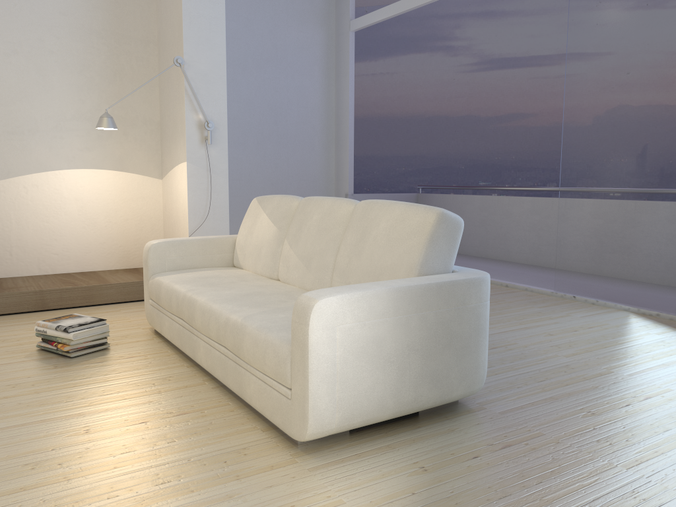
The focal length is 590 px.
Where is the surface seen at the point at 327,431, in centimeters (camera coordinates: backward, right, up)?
(-203, -4, -62)

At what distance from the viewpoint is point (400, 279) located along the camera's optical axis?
224cm

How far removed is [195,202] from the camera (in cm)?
472

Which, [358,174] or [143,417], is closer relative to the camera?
[143,417]

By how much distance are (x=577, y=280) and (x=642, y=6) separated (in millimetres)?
2050

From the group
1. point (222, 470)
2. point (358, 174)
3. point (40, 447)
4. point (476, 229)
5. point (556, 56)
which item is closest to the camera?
point (222, 470)

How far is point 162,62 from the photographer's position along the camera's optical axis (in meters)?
5.01

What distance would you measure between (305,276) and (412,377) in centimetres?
102

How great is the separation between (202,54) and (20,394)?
3005 mm

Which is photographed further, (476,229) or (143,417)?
(476,229)

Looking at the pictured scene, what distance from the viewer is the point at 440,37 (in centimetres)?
1006

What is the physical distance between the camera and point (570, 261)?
4735 millimetres

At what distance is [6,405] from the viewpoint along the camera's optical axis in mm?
2466

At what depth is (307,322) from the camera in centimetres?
194

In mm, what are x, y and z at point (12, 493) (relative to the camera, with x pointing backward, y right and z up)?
(-1779, -990, -729)

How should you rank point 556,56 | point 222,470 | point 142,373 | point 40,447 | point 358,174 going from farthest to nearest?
point 358,174
point 556,56
point 142,373
point 40,447
point 222,470

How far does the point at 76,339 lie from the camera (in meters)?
3.13

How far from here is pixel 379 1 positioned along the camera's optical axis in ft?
35.2

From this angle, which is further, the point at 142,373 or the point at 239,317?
the point at 142,373

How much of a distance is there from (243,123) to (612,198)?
4.17m

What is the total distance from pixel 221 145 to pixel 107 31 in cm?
138

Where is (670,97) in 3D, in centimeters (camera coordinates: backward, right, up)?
(-399, 226, 106)

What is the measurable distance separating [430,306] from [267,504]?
910 millimetres
